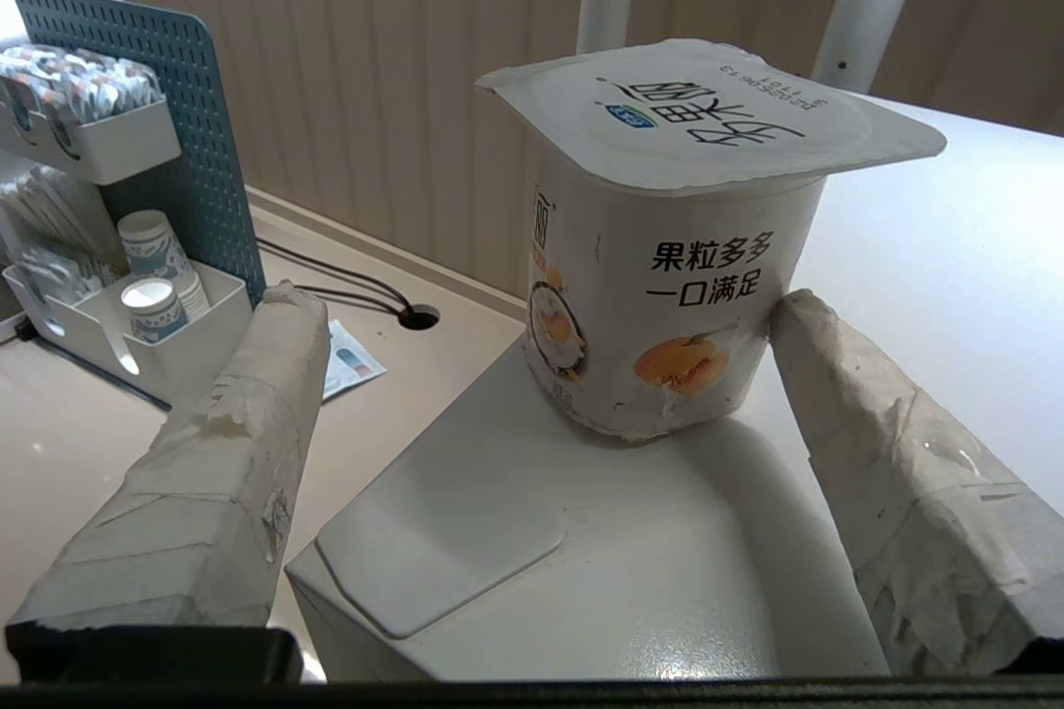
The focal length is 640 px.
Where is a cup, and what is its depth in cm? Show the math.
Location: (148, 296)
Edge pixels: (138, 280), (166, 337)
Apparent size = √((166 - 138)² + (337 - 280)²) = 64 px
Real size ≈ 7.0 cm
Distance from the camera = focal length · real size / apparent size = 640 · 7.0 / 64 = 70.0 cm
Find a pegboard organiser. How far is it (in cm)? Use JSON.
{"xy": [192, 188], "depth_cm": 74.6}
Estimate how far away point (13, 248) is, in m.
0.804
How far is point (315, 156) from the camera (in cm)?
99.3
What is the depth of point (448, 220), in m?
0.908
